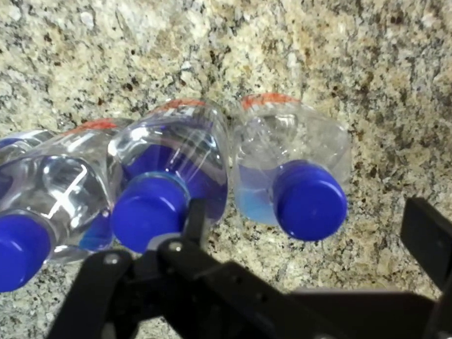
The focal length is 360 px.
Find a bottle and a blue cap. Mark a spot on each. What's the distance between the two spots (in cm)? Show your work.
Bottle: at (55, 188), depth ≈ 18.1 cm
Blue cap: at (5, 251), depth ≈ 14.8 cm
Offset in the image plane ≈ 2.5 cm
Depth offset = 18.1 - 14.8 = 3.3 cm
Distance = sqrt(offset in the image plane^2 + depth offset^2) = sqrt(2.5^2 + 3.3^2) = 4.1 cm
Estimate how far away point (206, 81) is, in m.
0.303
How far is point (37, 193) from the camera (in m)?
0.176
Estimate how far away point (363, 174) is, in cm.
33.4
